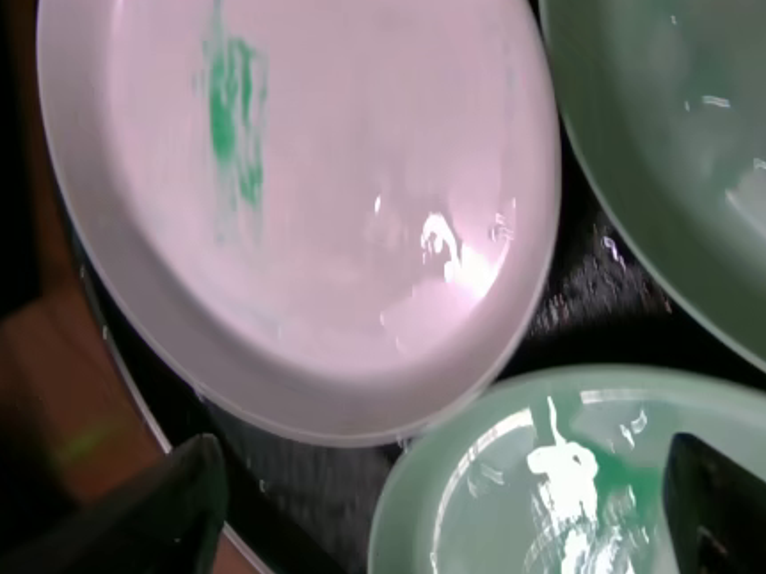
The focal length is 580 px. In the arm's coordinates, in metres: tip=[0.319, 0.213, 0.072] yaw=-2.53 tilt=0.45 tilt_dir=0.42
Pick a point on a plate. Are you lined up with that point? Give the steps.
Plate: at (521, 500)
Where the gripper would land: (557, 312)
Gap right in the picture: about -0.005 m
Gap up in the picture: about -0.063 m
Picture right, in the arm's axes = (cos(yaw), sin(yaw)) = (cos(-2.53), sin(-2.53)) = (-0.819, -0.574)
Picture up, in the arm's axes = (-sin(yaw), cos(yaw)) = (0.574, -0.819)
Move = gap right * picture right + gap up * picture up = -0.005 * (-0.819, -0.574) + (-0.063) * (0.574, -0.819) = (-0.032, 0.054) m
Target = tip + move = (0.319, 0.213) + (-0.032, 0.054) = (0.287, 0.267) m
Length of the move = sqrt((-0.032)^2 + 0.054^2) = 0.063 m
Lined up (within 0.02 m)? 0.063 >= 0.02, so no
